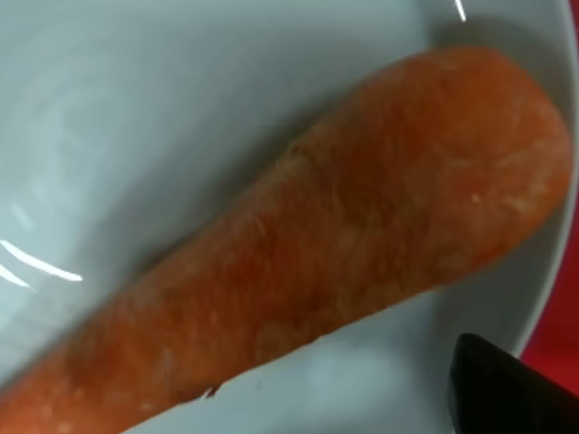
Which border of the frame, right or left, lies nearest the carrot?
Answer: right
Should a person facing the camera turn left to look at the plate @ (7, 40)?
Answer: no
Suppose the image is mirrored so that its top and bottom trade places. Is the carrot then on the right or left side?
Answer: right
